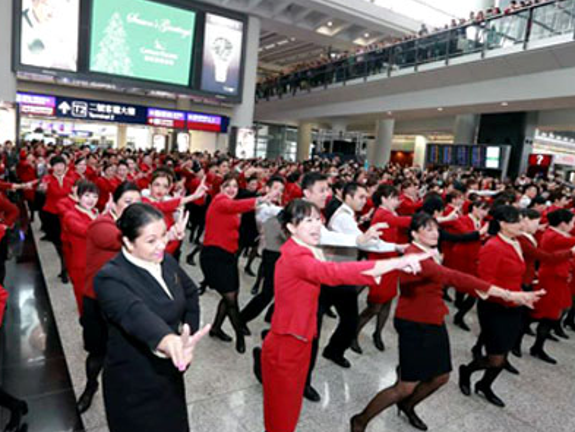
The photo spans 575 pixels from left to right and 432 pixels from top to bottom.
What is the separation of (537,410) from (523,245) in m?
1.34

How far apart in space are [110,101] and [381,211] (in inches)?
686

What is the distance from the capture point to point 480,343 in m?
4.16

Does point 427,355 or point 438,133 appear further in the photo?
point 438,133

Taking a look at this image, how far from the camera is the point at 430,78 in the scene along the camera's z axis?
15.1 metres

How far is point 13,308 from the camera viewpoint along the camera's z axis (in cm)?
417

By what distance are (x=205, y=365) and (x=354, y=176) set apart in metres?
6.91

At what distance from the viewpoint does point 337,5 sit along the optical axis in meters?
16.9

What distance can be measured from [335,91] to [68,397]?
17.9 metres

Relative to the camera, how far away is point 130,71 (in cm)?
1303

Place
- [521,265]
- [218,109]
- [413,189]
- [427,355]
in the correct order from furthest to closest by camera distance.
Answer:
[218,109], [413,189], [521,265], [427,355]

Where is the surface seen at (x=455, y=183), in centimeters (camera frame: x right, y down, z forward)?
(257, -50, 684)

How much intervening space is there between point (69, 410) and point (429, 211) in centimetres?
344

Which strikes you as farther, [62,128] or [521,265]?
[62,128]

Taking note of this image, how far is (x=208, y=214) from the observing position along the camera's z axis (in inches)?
159

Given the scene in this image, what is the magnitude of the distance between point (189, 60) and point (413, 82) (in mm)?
8151

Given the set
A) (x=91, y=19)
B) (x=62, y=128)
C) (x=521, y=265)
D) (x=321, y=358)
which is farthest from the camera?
(x=62, y=128)

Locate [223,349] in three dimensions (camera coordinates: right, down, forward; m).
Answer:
(-0.62, 1.26, 3.87)

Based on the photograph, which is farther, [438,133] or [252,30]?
[438,133]

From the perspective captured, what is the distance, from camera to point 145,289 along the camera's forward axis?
62.6 inches

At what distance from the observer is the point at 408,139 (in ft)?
111

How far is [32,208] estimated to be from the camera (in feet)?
26.2

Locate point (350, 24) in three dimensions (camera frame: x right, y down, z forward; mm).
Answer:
(2776, -8758, 19447)
